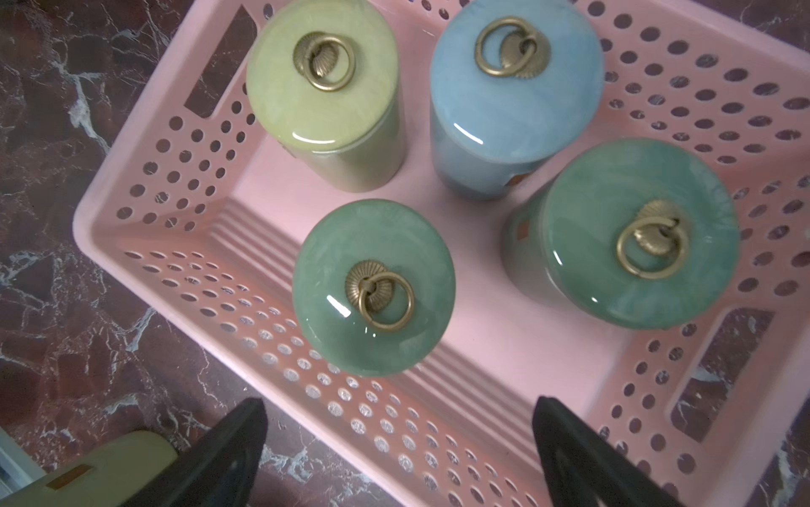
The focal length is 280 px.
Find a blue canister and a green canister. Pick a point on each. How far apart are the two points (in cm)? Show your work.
Blue canister: at (516, 66), depth ≈ 11.9 cm
Green canister: at (622, 240), depth ≈ 11.4 cm
Gap across the image ≈ 7.9 cm
Depth gap = 11.9 - 11.4 = 0.5 cm
Distance = √(gap across the image² + depth gap²) = √(7.9² + 0.5²) = 7.9 cm
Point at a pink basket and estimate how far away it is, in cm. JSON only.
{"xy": [431, 428], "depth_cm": 19.3}
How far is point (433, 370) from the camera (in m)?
0.212
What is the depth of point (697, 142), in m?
0.180
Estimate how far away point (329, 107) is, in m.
0.133
